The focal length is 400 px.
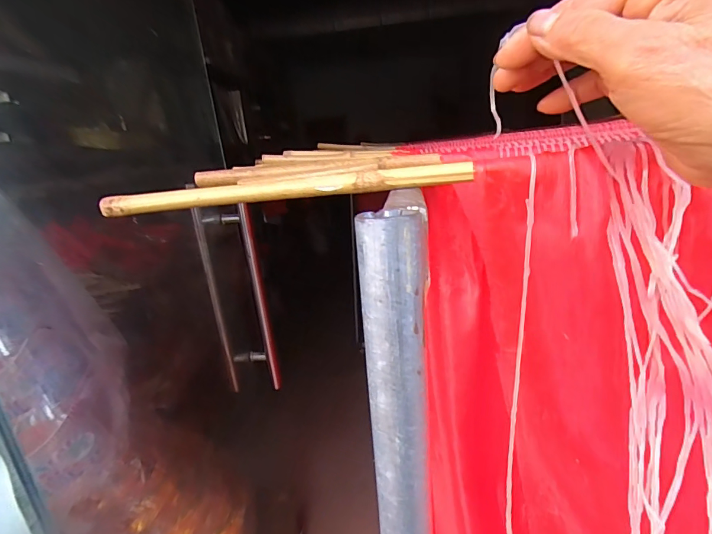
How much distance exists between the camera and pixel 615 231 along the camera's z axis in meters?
0.226

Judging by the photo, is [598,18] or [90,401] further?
[90,401]

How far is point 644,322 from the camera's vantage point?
23.9cm

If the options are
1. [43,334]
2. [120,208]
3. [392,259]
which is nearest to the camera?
[392,259]

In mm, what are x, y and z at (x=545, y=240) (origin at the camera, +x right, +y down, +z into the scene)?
(110, -15, 231)

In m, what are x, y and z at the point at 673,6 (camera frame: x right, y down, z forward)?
(0.124, -0.101, 0.155)

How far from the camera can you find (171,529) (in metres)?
0.831

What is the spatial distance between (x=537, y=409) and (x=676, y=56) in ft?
0.716

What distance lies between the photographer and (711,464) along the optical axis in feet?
0.846

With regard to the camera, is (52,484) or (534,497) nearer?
(534,497)

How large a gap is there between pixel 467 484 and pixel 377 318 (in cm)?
32.7

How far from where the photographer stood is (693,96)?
0.146m

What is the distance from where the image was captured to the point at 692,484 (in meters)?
0.265

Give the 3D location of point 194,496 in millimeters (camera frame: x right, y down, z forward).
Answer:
(-354, 502, 873)

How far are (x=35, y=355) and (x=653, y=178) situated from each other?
650 millimetres

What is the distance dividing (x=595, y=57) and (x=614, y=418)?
222 millimetres

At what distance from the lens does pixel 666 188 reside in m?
0.215

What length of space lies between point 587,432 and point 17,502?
2.179 ft

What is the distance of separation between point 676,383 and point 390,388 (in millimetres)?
204

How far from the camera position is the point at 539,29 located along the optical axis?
18.6 centimetres

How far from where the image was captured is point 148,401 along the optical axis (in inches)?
50.16

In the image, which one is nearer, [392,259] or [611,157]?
[392,259]

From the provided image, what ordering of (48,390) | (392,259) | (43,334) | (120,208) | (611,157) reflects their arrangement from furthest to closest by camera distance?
(48,390) > (43,334) > (120,208) > (611,157) > (392,259)
